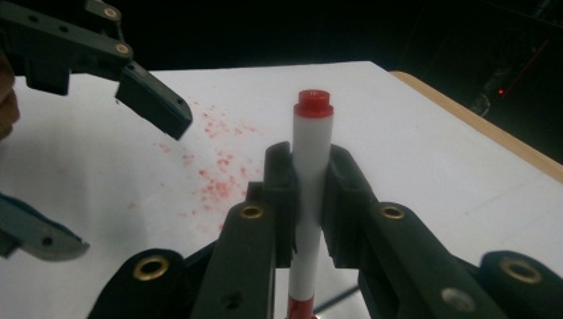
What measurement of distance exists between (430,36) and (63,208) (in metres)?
1.41

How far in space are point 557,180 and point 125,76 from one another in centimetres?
43.9

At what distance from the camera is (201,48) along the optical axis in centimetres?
100.9

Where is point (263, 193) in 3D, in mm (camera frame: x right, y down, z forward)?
(-5, 9, 76)

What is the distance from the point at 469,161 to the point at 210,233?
0.27 metres

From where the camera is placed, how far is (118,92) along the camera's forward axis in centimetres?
14.5

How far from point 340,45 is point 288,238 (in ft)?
4.62

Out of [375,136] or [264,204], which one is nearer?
[264,204]

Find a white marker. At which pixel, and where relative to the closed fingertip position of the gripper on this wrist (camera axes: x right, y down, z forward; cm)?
(312, 125), offset (0.0, -1.6, -3.1)

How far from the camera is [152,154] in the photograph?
216 millimetres

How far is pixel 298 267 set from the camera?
0.10m

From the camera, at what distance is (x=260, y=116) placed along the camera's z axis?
11.21 inches

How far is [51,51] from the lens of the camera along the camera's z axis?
0.397ft

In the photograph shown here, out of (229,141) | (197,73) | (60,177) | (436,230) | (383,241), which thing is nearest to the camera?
(383,241)

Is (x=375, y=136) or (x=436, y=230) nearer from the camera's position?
(x=436, y=230)

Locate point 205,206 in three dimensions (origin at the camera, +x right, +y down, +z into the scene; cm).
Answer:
(-5.0, 3.1, 19.0)

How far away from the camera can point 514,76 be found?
1.58m

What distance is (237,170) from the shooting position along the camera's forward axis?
0.22 meters
